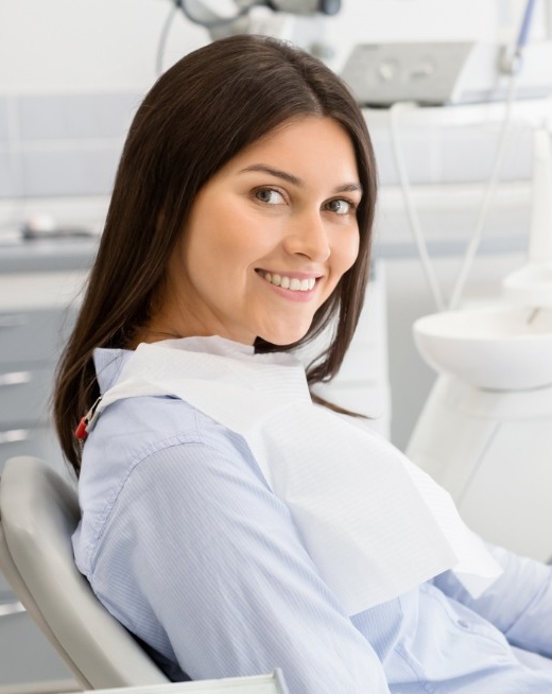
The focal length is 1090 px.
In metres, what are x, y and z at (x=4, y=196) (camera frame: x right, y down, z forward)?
(-0.75, -0.41, 2.99)

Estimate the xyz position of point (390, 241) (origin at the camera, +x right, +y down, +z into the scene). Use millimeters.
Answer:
(282, -261, 2685)

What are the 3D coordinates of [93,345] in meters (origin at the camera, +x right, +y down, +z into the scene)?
(-0.19, 0.00, 1.16)

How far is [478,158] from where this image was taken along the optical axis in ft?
10.1

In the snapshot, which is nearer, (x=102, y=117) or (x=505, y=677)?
(x=505, y=677)

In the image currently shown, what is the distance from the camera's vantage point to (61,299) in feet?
7.77

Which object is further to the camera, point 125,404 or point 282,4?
point 282,4

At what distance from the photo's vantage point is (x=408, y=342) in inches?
116

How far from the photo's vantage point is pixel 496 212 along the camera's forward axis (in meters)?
2.96

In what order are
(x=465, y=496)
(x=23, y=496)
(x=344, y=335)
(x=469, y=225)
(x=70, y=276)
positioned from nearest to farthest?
1. (x=23, y=496)
2. (x=344, y=335)
3. (x=465, y=496)
4. (x=70, y=276)
5. (x=469, y=225)

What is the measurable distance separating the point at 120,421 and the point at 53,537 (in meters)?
0.12

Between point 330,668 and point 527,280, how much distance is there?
1.23 m

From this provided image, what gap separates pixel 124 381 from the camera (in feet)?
3.35

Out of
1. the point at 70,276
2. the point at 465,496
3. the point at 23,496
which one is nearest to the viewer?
the point at 23,496

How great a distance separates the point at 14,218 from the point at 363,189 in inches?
75.4

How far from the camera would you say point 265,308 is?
1152 millimetres

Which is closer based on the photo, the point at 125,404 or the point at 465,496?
the point at 125,404

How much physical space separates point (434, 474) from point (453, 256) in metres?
0.83

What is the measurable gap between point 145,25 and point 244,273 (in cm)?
199

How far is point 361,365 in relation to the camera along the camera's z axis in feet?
8.01

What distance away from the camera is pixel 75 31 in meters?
2.92

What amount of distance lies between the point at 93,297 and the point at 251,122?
0.26 meters

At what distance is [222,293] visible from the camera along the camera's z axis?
1134 millimetres
